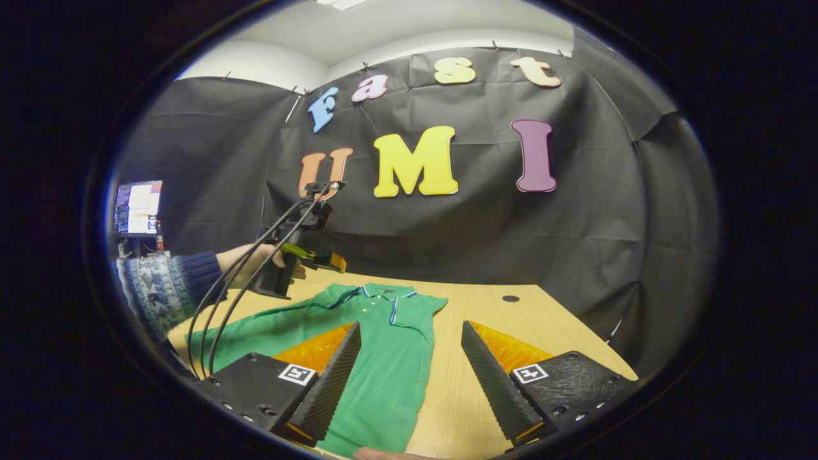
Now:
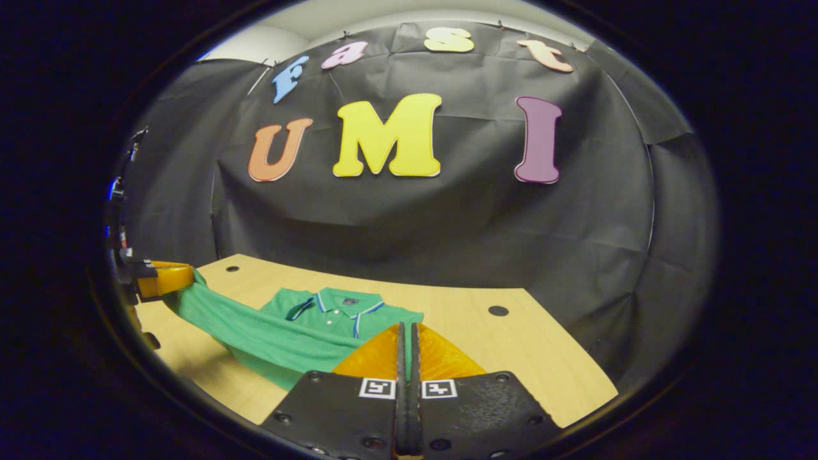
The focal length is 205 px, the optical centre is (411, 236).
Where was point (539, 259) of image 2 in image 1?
[547, 256]
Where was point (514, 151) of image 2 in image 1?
[515, 167]
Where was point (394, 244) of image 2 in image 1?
[426, 249]
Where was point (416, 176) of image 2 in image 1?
[440, 194]
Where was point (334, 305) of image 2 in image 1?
[377, 293]
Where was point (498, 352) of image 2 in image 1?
[507, 325]
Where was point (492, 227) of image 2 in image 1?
[504, 232]
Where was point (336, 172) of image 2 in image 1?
[376, 194]
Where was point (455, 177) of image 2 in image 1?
[470, 193]
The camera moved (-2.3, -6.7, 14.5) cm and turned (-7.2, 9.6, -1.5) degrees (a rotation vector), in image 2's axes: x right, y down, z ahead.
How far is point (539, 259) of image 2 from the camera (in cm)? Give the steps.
Match in image 1: (547, 256)
Lens distortion: too large to triangulate
Estimated depth ≈ 54.0 cm
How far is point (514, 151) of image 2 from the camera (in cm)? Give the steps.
Match in image 1: (515, 167)
Lens distortion: too large to triangulate
Estimated depth ≈ 46.1 cm
